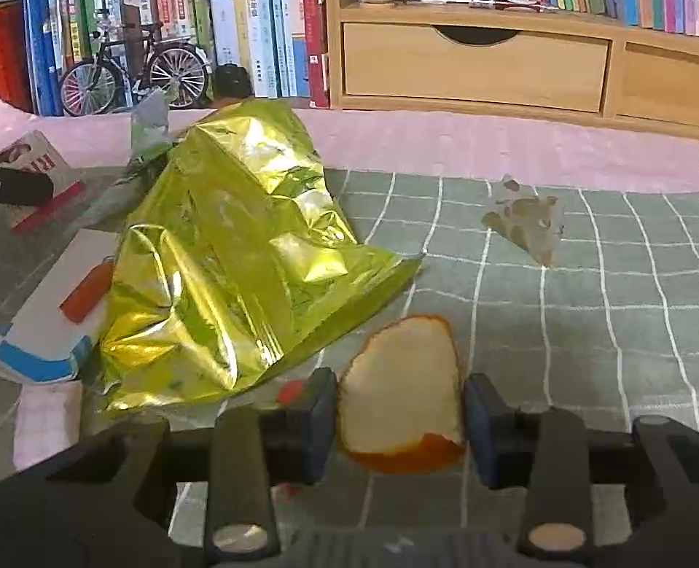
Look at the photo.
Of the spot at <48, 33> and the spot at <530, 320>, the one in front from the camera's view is the spot at <530, 320>.
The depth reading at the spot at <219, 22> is 19 inches.
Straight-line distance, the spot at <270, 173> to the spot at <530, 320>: 5 inches.
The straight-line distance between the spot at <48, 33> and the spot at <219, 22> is 8 inches.
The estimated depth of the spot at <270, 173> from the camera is 10 inches.
